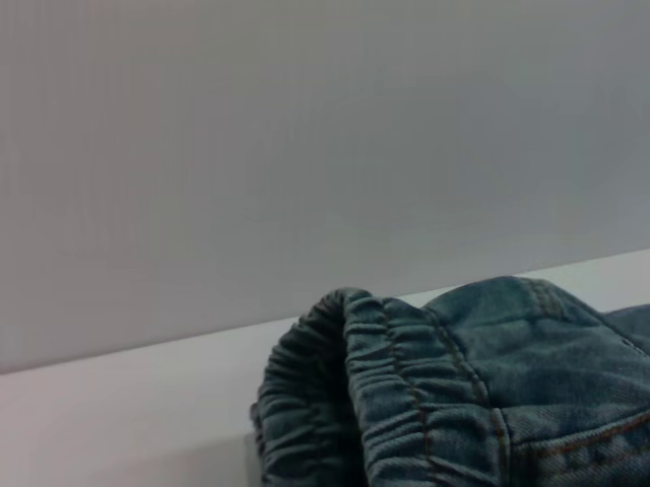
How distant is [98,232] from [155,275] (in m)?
0.043

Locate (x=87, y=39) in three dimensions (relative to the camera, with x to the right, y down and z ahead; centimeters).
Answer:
(-10.7, -9.7, 29.0)

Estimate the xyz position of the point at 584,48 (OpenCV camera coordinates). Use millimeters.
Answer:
(162, -121, 380)

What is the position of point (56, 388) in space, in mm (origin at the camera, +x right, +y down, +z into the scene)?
(-151, 82, 361)

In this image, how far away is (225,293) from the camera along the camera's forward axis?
386mm

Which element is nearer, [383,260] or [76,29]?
[76,29]

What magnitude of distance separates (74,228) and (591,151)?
33.2 centimetres

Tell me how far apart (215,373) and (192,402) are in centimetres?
2.7

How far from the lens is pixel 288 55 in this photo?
32.4 centimetres

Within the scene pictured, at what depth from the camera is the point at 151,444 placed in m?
0.327

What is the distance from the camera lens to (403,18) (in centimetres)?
33.2

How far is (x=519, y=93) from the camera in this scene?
379mm

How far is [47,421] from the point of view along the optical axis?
338mm

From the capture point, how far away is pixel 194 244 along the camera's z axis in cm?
36.1

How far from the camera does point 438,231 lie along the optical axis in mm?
417

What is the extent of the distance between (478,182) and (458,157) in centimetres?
2.7

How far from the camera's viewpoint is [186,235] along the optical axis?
0.356 metres

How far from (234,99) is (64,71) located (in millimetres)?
82

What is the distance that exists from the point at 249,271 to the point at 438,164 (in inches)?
5.32
